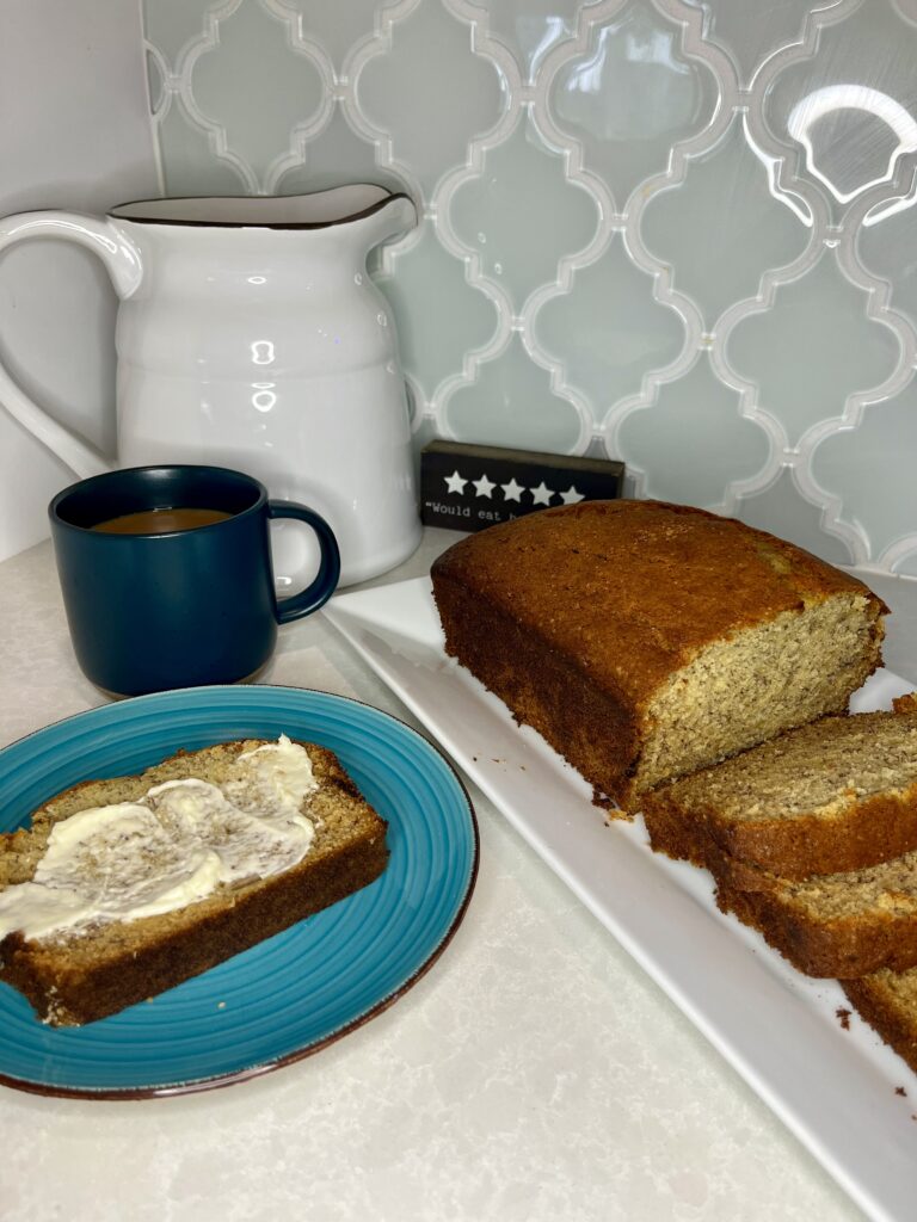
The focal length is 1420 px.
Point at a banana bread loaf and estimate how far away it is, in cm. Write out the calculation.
Position in the image: (652, 633)
Opposite edges: (439, 611), (879, 659)
Apparent span = √((879 - 439)² + (659 - 611)²) = 443 px
Real span ≈ 18.2 cm
Distance from the camera = focal length · real span / apparent span = 1420 · 18.2 / 443 = 58.3 cm
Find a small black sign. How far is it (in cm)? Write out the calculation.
Position in the image: (506, 482)
Opposite edges: (420, 488), (621, 477)
Apparent span = √((621 - 420)² + (488 - 477)²) = 201 px
Real span ≈ 10.4 cm
Distance from the camera = focal length · real span / apparent span = 1420 · 10.4 / 201 = 73.5 cm
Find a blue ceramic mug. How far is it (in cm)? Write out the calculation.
Position in the image: (177, 575)
Opposite edges: (60, 575), (339, 573)
Apparent span = √((339 - 60)² + (575 - 573)²) = 279 px
Real span ≈ 11.5 cm
Distance from the camera = focal length · real span / apparent span = 1420 · 11.5 / 279 = 58.5 cm
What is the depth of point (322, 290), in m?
0.631
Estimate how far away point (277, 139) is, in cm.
71.6
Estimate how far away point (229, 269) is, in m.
0.616
